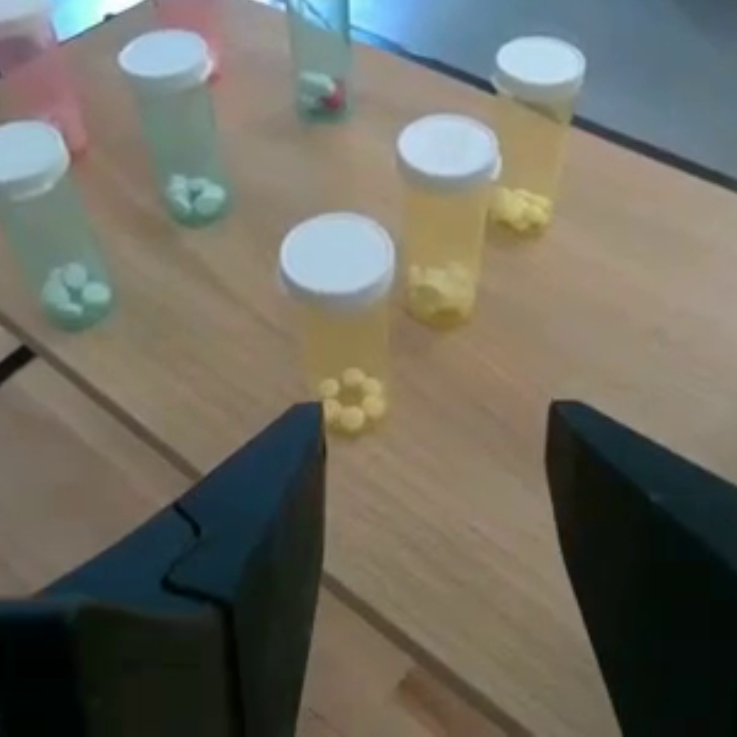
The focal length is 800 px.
Seen from the camera, the white cap located at x=339, y=250 lies at a depth of 0.18m.
